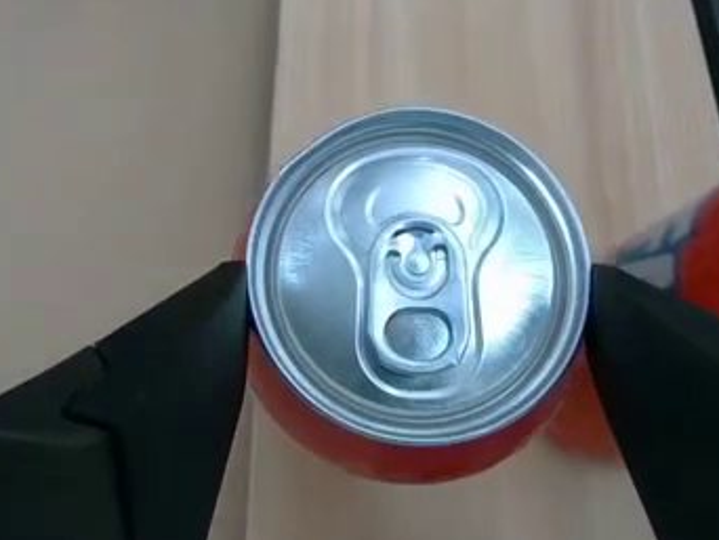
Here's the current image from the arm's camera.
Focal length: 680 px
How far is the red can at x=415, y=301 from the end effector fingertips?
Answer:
0.009 m
